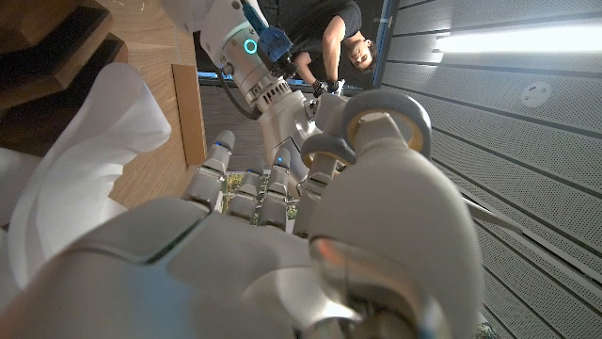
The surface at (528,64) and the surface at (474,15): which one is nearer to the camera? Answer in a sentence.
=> The surface at (528,64) is nearer.
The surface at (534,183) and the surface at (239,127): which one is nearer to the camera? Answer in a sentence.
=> The surface at (534,183) is nearer.
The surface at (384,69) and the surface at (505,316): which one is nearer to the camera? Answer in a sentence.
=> The surface at (505,316) is nearer.
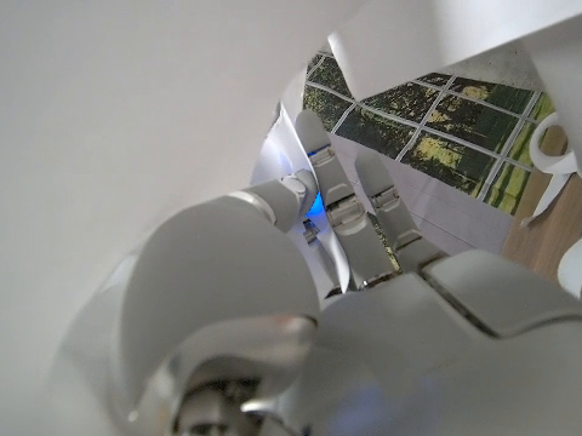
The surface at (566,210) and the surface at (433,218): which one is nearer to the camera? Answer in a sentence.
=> The surface at (566,210) is nearer.
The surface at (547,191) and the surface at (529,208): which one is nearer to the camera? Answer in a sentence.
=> The surface at (547,191) is nearer.
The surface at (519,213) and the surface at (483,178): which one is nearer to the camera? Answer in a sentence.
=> The surface at (519,213) is nearer.
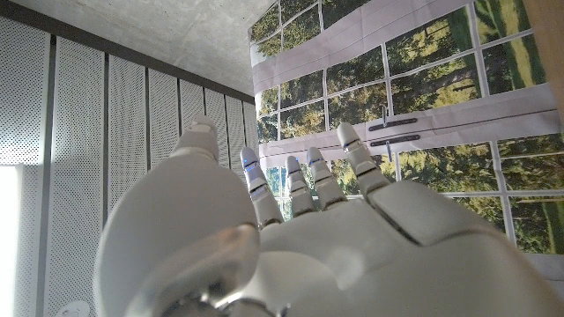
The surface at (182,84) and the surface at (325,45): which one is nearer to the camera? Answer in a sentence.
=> The surface at (325,45) is nearer.
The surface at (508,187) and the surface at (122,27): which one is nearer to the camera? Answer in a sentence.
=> The surface at (508,187) is nearer.
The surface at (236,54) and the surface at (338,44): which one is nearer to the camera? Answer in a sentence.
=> The surface at (338,44) is nearer.
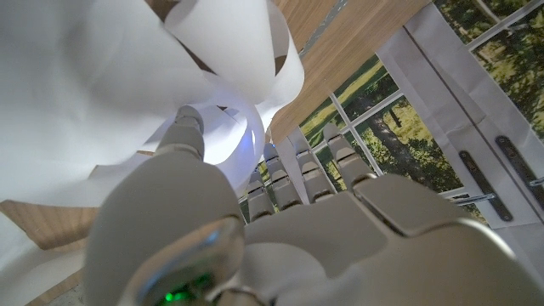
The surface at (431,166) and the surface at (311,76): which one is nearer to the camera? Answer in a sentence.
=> The surface at (311,76) is nearer.
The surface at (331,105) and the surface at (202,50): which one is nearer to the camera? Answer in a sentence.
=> The surface at (202,50) is nearer.
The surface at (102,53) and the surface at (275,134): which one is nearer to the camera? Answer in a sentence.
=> The surface at (102,53) is nearer.
